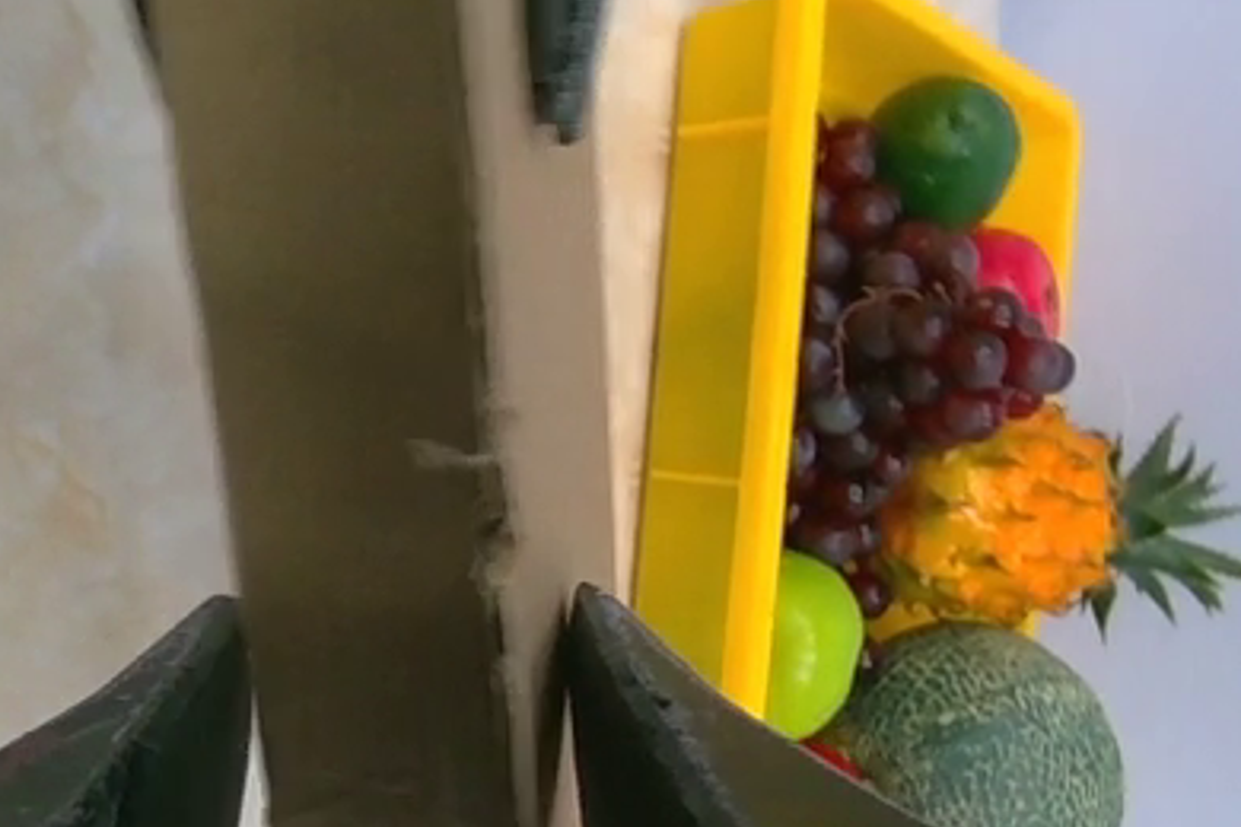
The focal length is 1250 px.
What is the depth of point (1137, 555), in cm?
54.1
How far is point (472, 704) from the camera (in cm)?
12.3
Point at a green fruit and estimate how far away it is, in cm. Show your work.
Position in the image: (968, 723)
Edges: (877, 665), (1119, 823)
Apparent span = √((1119 − 877)² + (823 − 665)²) = 289 px
Actual span ≈ 10.9 cm
Distance = focal length × actual span ÷ apparent span = 1250 × 10.9 ÷ 289 = 47.1 cm
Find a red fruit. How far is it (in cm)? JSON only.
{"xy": [1010, 262], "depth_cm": 53.0}
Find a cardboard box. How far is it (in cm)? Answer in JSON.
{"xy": [389, 224], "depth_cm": 11.2}
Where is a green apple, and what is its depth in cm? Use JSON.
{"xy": [819, 628], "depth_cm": 43.7}
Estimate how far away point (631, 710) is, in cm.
10.7
